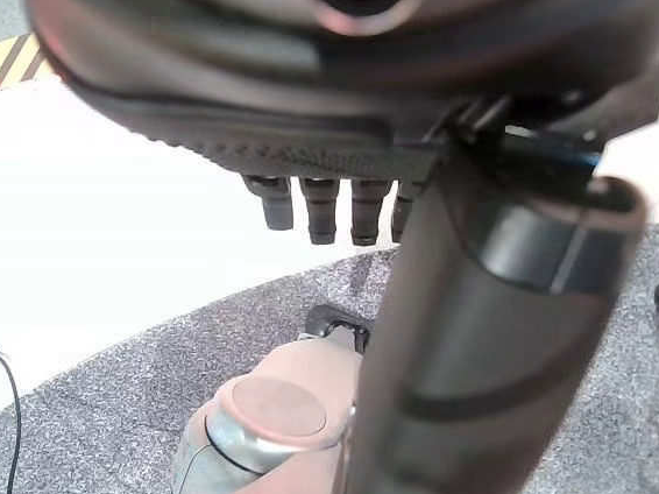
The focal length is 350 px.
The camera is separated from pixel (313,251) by 21.0 inches.
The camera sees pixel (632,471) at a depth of 19.3 inches.
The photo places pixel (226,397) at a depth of 8.1 inches.
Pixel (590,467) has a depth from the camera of 19.4 inches.
